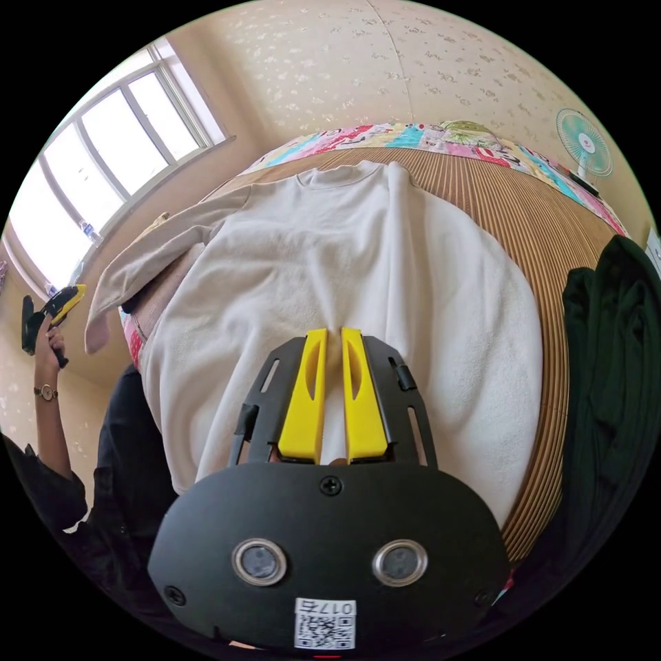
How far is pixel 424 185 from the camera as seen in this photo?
11.83 inches

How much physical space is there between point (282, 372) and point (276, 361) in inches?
0.40

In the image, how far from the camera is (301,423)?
0.068m

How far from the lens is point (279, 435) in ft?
0.208

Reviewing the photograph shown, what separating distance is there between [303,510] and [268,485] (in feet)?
0.040

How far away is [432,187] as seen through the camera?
0.292 m

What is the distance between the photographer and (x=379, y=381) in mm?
84

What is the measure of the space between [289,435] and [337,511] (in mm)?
32

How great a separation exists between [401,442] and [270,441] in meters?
0.047

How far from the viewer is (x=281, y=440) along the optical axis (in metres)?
0.062

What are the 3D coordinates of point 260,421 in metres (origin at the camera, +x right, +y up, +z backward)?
(-0.026, -0.033, -0.067)

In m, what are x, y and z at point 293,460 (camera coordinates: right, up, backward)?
(-0.012, -0.043, -0.058)

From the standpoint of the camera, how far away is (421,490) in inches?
1.62

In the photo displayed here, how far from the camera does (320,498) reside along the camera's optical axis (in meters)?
0.041

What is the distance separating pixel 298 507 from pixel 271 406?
0.041m

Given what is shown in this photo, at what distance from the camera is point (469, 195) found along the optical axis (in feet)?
0.847

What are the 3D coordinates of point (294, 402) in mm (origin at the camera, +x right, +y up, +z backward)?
(-14, -27, -75)
